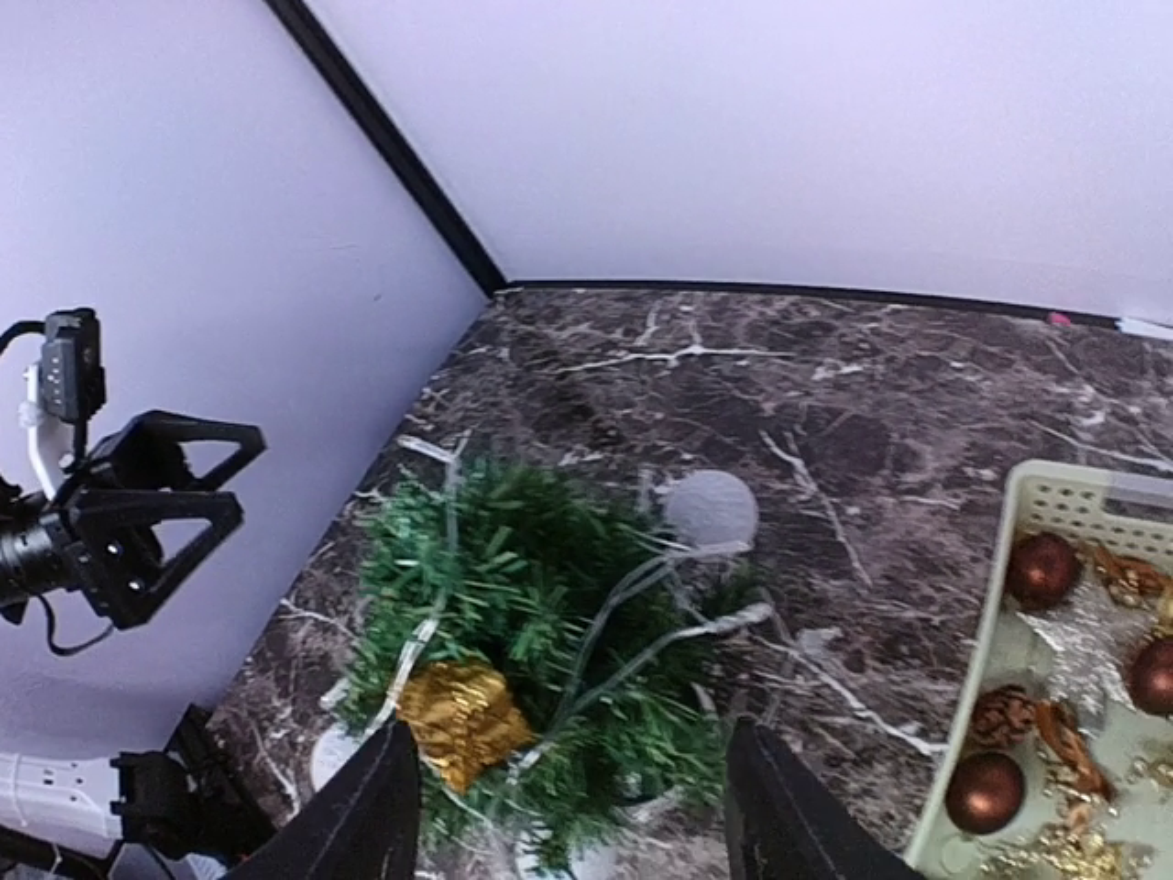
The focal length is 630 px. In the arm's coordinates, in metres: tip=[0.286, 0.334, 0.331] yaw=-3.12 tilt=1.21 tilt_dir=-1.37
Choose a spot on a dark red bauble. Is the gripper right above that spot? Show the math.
Dark red bauble: at (1045, 567)
Where the gripper would land: (796, 842)
Gap right in the picture ≈ 0.186 m
Gap up in the picture ≈ 0.117 m
Picture right, in the arm's axes = (cos(yaw), sin(yaw)) = (cos(-3.12), sin(-3.12)) = (-1.000, -0.022)
Picture up, in the arm's axes = (-sin(yaw), cos(yaw)) = (0.022, -1.000)
Move = gap right · picture right + gap up · picture up = 0.186 · (-1.000, -0.022) + 0.117 · (0.022, -1.000) = (-0.183, -0.121) m
New position = tip + move = (0.286, 0.334) + (-0.183, -0.121) = (0.103, 0.213) m
Length of the move = √((-0.183)² + (-0.121)²) = 0.219 m
Lined up (within 0.02 m)? 0.219 ≥ 0.02, so no
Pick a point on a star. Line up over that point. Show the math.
Star: at (1093, 633)
Where the gripper would land: (796, 842)
Gap right in the picture ≈ 0.211 m
Gap up in the picture ≈ 0.073 m
Picture right, in the arm's axes = (cos(yaw), sin(yaw)) = (cos(-3.12), sin(-3.12)) = (-1.000, -0.022)
Picture up, in the arm's axes = (-sin(yaw), cos(yaw)) = (0.022, -1.000)
Move = gap right · picture right + gap up · picture up = 0.211 · (-1.000, -0.022) + 0.073 · (0.022, -1.000) = (-0.209, -0.078) m
New position = tip + move = (0.286, 0.334) + (-0.209, -0.078) = (0.077, 0.256) m
Length of the move = √((-0.209)² + (-0.078)²) = 0.223 m
Lined up before the move (within 0.02 m)? 0.223 ≥ 0.02, so no
